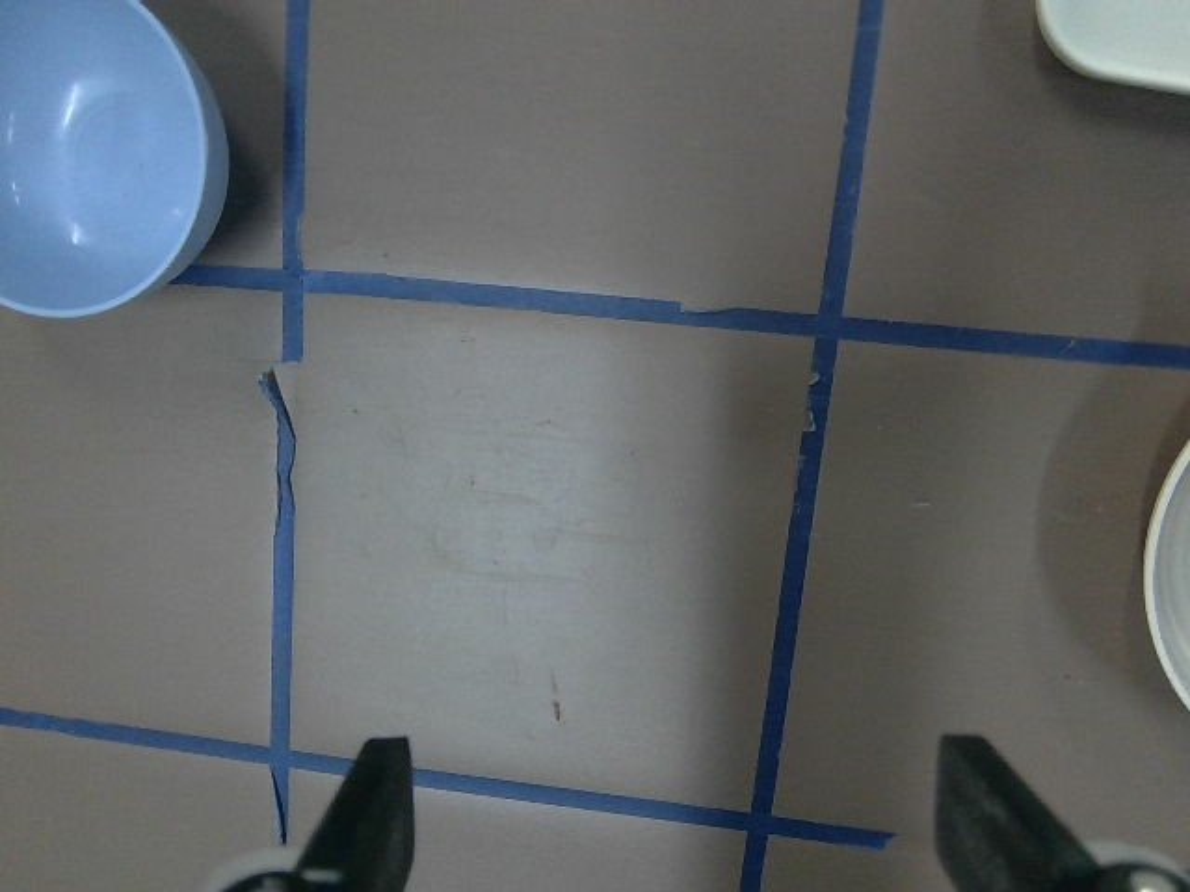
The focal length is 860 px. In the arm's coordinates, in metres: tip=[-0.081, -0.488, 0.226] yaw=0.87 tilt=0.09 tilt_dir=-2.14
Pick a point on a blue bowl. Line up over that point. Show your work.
Blue bowl: pixel (114, 140)
Where the gripper would land: (677, 510)
Gap right in the image ~ -0.248 m
Gap up in the image ~ 0.171 m
Image right, in the arm's axes = (cos(yaw), sin(yaw)) = (cos(0.87), sin(0.87)) = (0.645, 0.764)
Image up, in the arm's axes = (-sin(yaw), cos(yaw)) = (-0.764, 0.645)
Move = gap right * image right + gap up * image up = -0.248 * (0.645, 0.764) + 0.171 * (-0.764, 0.645) = (-0.291, -0.079) m
Target = tip + move = (-0.081, -0.488) + (-0.291, -0.079) = (-0.372, -0.567) m
Distance to move = sqrt((-0.291)**2 + (-0.079)**2) = 0.302 m
Lined up already (within 0.02 m)? 0.302 >= 0.02, so no
